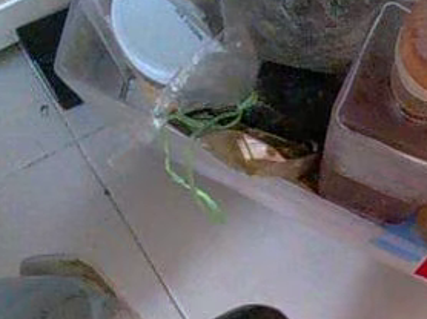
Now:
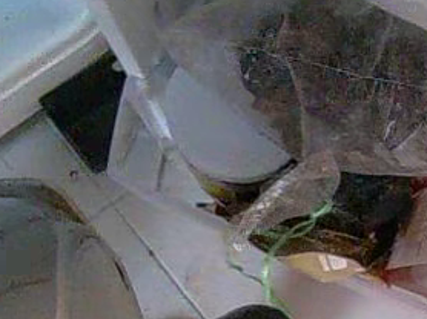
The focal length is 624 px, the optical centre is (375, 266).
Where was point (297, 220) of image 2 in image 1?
[221, 110]
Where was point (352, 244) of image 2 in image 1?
[279, 144]
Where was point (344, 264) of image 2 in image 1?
[264, 151]
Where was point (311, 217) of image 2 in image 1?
[236, 108]
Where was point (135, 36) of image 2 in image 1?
out of view
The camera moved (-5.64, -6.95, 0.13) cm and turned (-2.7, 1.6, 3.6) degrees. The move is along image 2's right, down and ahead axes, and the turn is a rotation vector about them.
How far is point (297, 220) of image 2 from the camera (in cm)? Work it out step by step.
Match in image 1: (221, 110)
Lens distortion: small
Without the rotation = (221, 110) rotated by (2.7, -1.6, -3.6) degrees = (190, 88)
Parallax in y = 88 - 220 = -132 px
Pixels from centre = 88 - 266 = -178 px
Depth = (focal length * move down - pixels from centre * move ahead) / parallax = (624 * (-6.95) - (-178) * 0.13) / (-132) = (-4336.8 - (-23.14)) / (-132) = -4313.66 / (-132) = 32.7 cm
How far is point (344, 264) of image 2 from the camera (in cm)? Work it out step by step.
Match in image 1: (264, 151)
Lens distortion: small
Without the rotation = (264, 151) rotated by (2.7, -1.6, -3.6) degrees = (237, 127)
Parallax in y = 127 - 264 = -137 px
Pixels from centre = 127 - 266 = -139 px
Depth = (focal length * move down - pixels from centre * move ahead) / parallax = (624 * (-6.95) - (-139) * 0.13) / (-137) = (-4336.8 - (-18.07)) / (-137) = -4318.73 / (-137) = 31.5 cm
